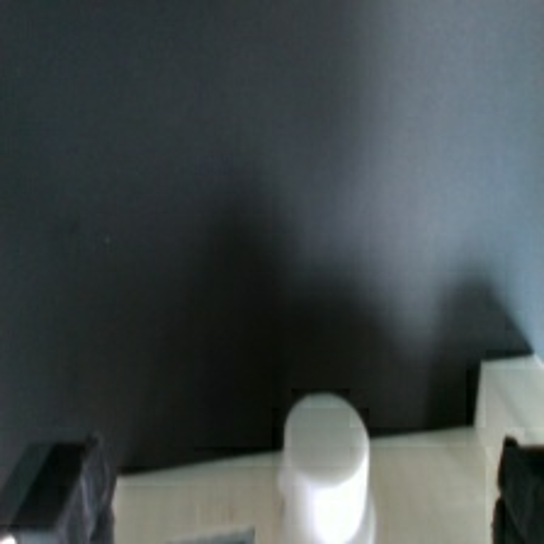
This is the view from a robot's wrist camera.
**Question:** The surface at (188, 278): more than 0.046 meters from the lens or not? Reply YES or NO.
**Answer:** YES

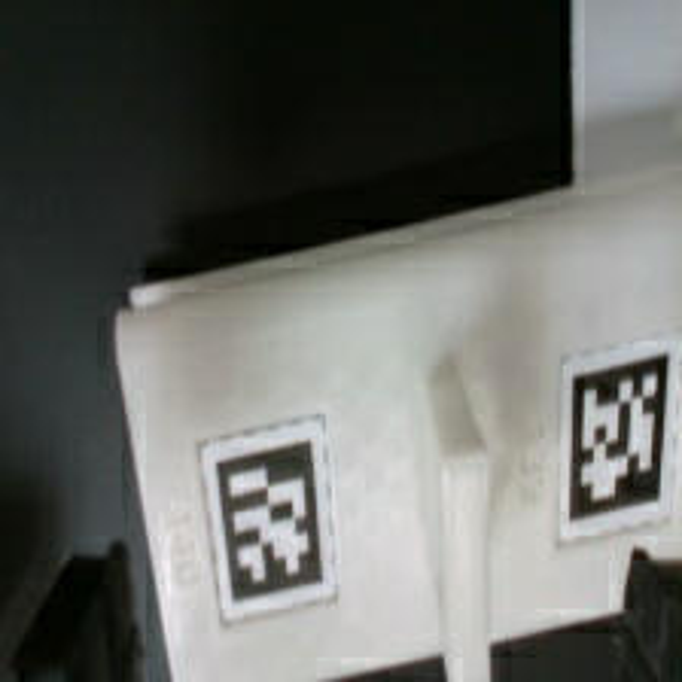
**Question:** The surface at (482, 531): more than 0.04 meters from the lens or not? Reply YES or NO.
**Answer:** YES

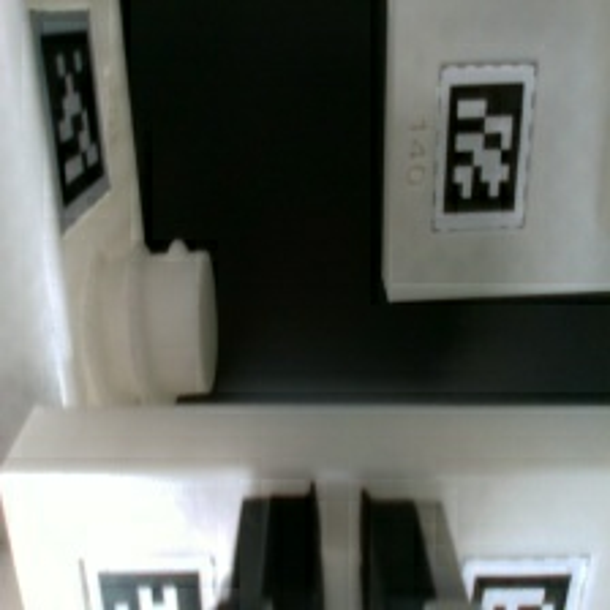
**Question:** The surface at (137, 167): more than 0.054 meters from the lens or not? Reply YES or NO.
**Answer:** YES

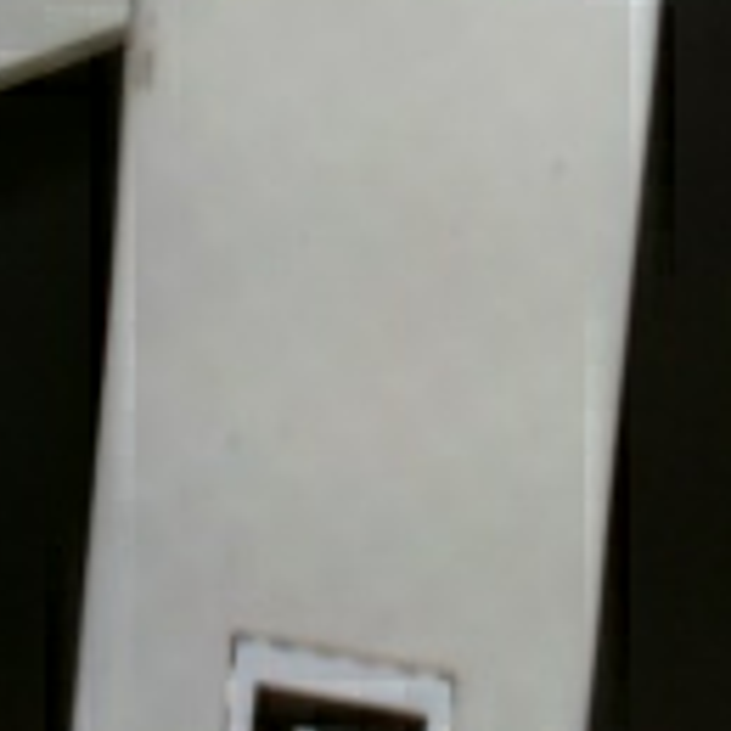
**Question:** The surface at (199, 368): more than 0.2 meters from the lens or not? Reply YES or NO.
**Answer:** NO

